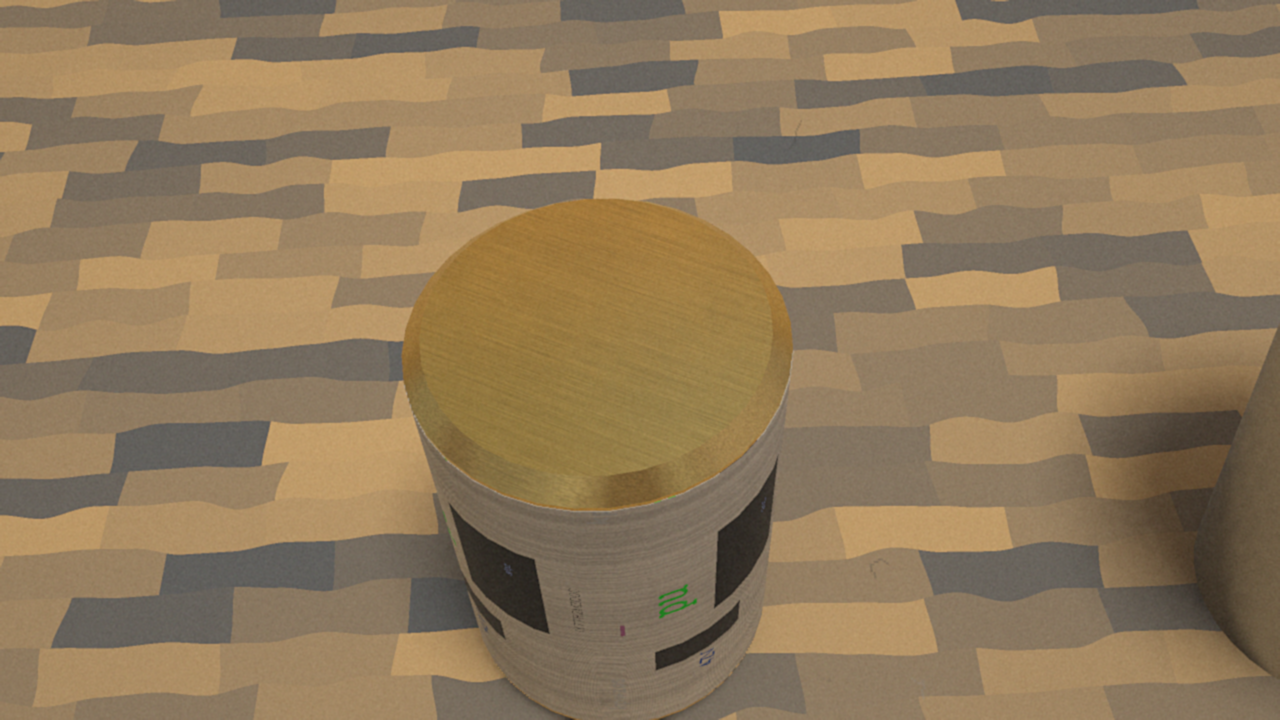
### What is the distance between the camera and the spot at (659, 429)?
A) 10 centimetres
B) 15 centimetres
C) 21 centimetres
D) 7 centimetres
C

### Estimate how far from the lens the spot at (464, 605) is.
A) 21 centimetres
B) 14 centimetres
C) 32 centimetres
C

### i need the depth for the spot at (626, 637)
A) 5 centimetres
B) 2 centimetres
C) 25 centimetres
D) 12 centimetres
C

